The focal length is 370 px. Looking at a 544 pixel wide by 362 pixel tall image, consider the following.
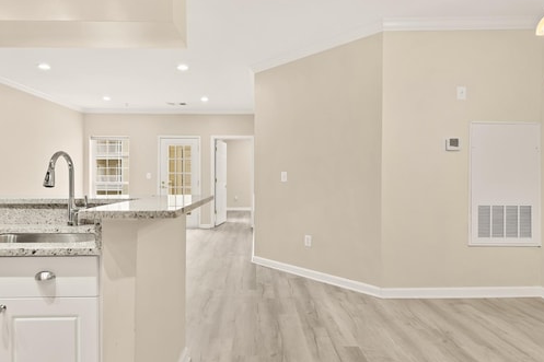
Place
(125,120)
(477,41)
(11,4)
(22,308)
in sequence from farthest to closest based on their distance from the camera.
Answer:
(125,120) > (477,41) > (11,4) > (22,308)

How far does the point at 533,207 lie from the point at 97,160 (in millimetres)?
7572

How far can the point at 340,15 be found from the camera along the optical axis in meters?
3.35

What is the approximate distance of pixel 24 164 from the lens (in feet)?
19.2

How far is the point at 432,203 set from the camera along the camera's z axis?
3482 mm

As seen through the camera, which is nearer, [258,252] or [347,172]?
[347,172]

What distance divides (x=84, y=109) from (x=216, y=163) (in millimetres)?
2945

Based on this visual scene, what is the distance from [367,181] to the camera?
11.8 ft

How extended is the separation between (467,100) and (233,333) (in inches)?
114

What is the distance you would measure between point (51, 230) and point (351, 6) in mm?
2827

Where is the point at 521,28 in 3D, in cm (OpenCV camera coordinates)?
(230, -140, 347)

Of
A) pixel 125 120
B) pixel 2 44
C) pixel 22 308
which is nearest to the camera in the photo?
pixel 22 308

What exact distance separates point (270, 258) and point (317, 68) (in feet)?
7.58

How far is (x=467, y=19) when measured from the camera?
3.42 metres

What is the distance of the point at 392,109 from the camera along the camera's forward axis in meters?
3.46

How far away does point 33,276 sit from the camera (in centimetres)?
135

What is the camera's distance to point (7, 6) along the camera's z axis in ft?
6.42

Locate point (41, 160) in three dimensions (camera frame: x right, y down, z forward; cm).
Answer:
(-401, -36, 631)

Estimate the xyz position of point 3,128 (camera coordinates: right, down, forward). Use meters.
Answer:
(-3.97, -0.78, 5.36)

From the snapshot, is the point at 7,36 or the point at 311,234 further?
the point at 311,234

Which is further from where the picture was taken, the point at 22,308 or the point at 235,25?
the point at 235,25

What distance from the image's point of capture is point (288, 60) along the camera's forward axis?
14.3 feet

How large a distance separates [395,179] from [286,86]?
1.74m
